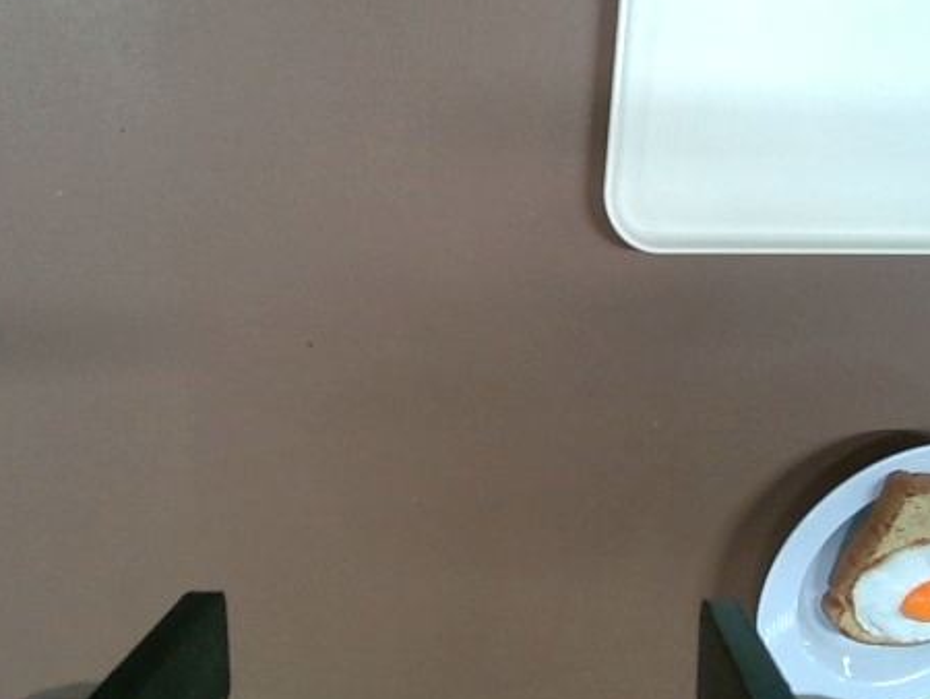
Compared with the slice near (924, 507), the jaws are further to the left in the image.
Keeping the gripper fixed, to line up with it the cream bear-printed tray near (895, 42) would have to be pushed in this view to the left.
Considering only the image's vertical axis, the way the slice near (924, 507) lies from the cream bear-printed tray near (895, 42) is down.
